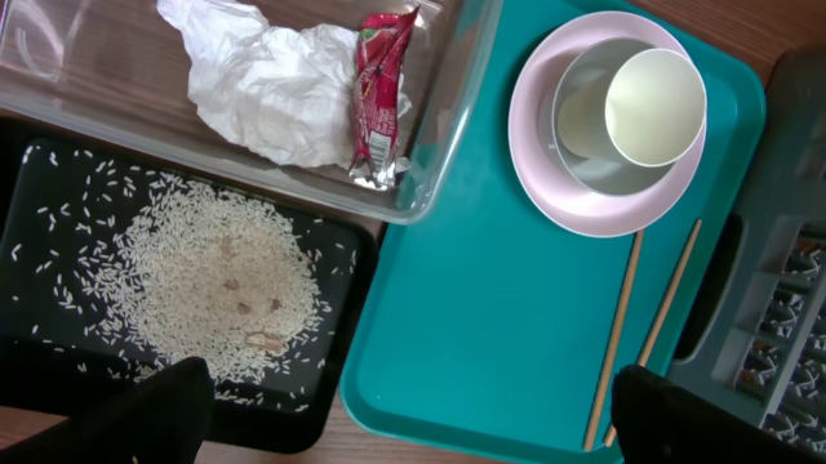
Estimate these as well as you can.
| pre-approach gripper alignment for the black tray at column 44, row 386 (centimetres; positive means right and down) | -28, 17 |
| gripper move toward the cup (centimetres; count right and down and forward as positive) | 15, -2, 21 |
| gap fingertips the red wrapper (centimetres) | 28 |
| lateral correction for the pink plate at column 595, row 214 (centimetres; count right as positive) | 16 |
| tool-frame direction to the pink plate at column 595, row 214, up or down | down |
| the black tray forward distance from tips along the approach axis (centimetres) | 16 |
